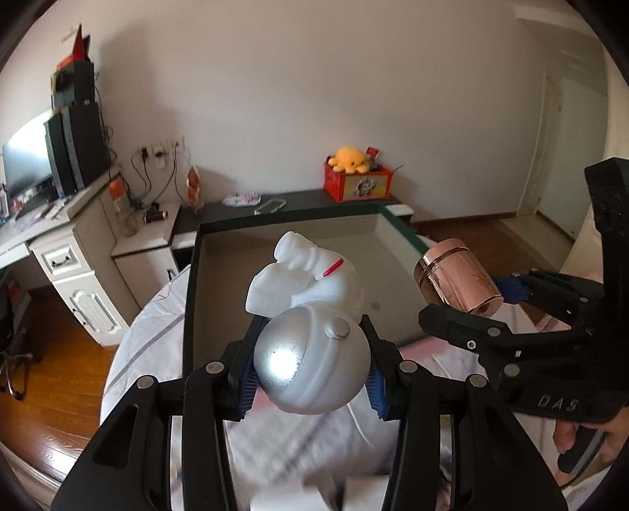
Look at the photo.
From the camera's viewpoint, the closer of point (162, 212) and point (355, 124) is point (162, 212).
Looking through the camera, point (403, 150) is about fifty-three inches away.
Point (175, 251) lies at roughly thirty-five inches from the camera.
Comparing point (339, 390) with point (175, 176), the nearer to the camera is point (339, 390).
